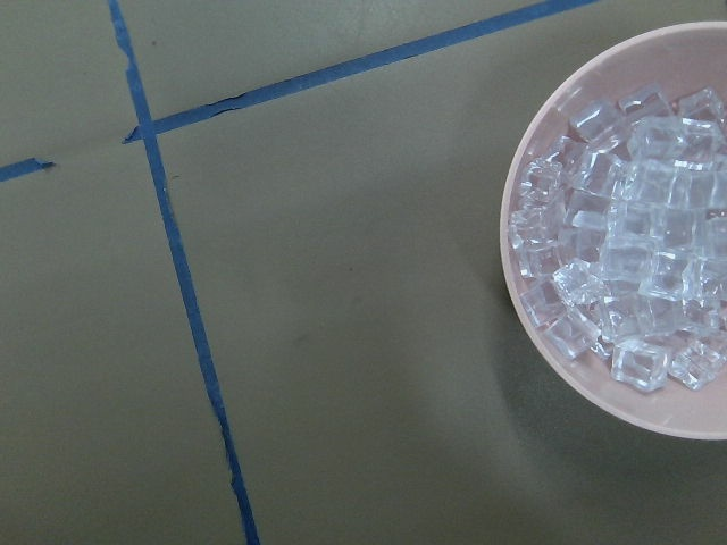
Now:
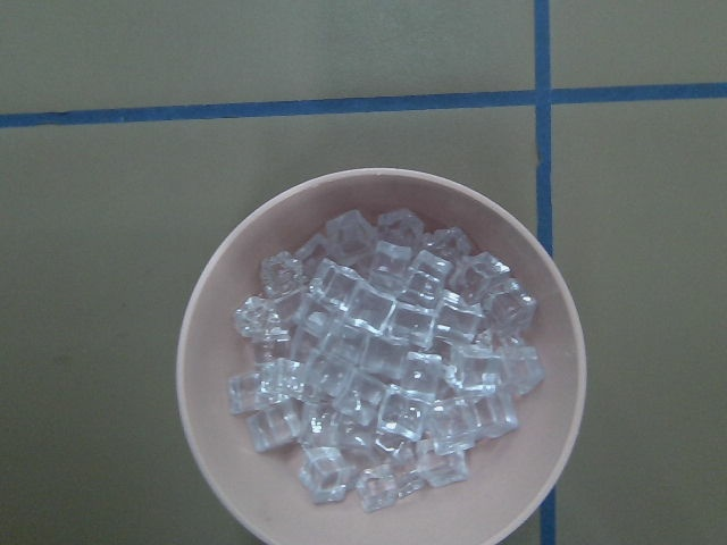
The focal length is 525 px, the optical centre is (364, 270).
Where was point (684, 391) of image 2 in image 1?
out of view
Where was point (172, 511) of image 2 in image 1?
[456, 460]
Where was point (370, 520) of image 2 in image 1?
[704, 396]
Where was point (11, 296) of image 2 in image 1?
[234, 291]
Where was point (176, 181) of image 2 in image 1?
[373, 132]
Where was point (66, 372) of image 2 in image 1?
[311, 351]
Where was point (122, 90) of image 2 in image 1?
[293, 57]
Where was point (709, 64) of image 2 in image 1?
out of view
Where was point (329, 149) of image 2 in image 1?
[522, 60]
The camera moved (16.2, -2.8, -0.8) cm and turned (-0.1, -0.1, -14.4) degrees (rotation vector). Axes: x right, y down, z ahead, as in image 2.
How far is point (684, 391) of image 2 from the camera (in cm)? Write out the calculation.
Match in image 1: out of view, so can't triangulate
Depth by eye ≈ 34.0 cm
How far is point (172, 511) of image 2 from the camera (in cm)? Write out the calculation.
Match in image 1: (456, 460)
Lens distortion: small
Without the rotation = (456, 460) rotated by (0.1, 0.1, 14.4) degrees = (407, 476)
Disparity in x = 407 − 172 = 235 px
Pixels from centre = 407 − 364 = 43 px
Depth = (focal length × move right − pixels from centre × move ahead) ÷ disparity = (525 × 16.2 − 43 × (-0.8)) ÷ 235 = (8505 − (-34.4)) ÷ 235 = 8539.4 ÷ 235 = 36.3 cm
